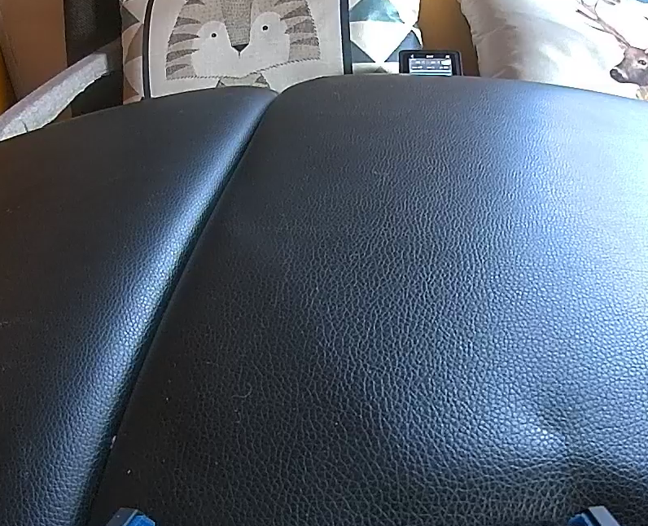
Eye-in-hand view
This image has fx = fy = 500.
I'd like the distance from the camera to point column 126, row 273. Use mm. The camera is 224 mm from point column 126, row 273.
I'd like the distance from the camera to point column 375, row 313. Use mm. The camera is 177 mm from point column 375, row 313.
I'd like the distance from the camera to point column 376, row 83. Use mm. The camera is 373 mm from point column 376, row 83.
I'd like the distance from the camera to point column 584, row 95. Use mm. The camera is 329 mm from point column 584, row 95.
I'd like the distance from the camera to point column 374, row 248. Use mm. The camera is 206 mm from point column 374, row 248.
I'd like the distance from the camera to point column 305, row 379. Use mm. The camera is 157 mm from point column 305, row 379.
